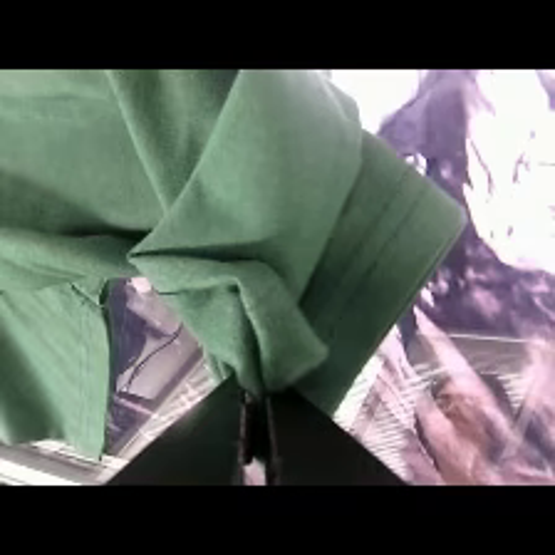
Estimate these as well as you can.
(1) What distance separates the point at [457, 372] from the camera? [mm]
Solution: 232
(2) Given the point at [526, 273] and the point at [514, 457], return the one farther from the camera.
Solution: point at [514, 457]
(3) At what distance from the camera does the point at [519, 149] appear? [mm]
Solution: 172
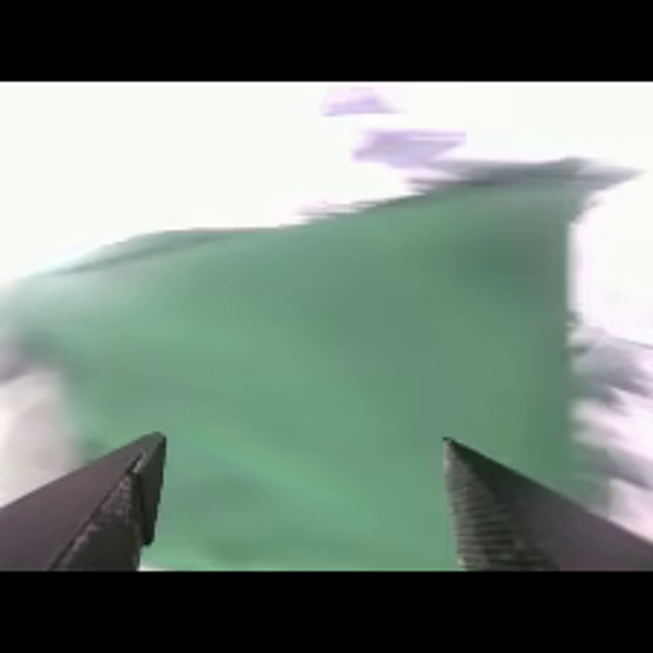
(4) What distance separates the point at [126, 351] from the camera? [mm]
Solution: 384
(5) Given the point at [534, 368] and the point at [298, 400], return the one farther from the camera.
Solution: point at [298, 400]
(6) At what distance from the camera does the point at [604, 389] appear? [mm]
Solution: 218
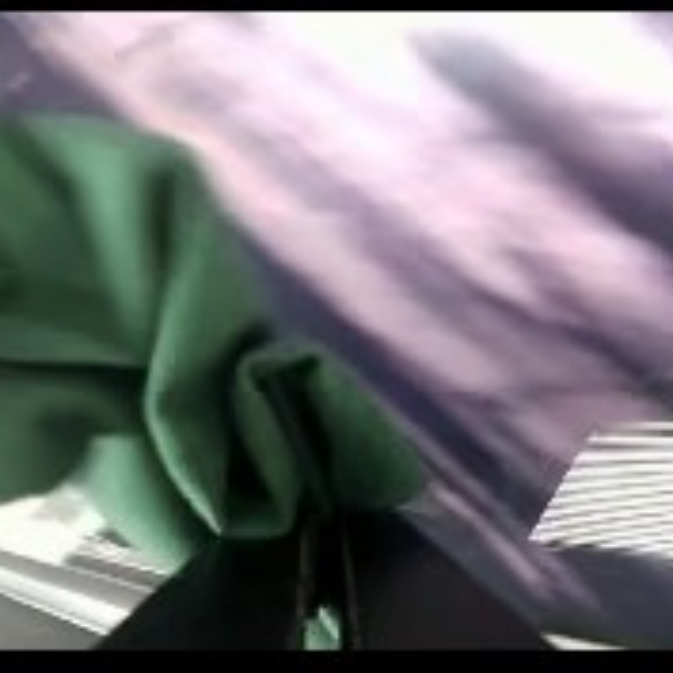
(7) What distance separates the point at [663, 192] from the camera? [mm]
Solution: 102
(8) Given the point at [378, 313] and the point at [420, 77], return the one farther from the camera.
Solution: point at [378, 313]
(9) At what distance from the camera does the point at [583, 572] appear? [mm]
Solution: 163
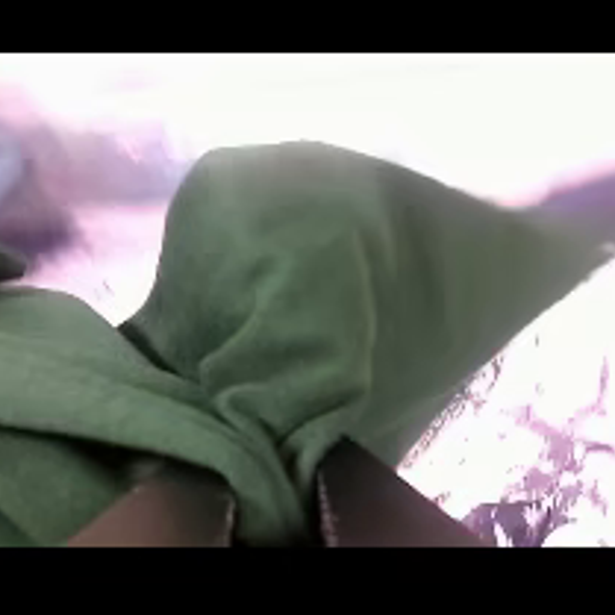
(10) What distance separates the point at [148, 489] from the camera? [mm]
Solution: 111
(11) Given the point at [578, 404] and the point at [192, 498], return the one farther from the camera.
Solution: point at [578, 404]
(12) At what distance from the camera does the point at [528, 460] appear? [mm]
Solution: 613
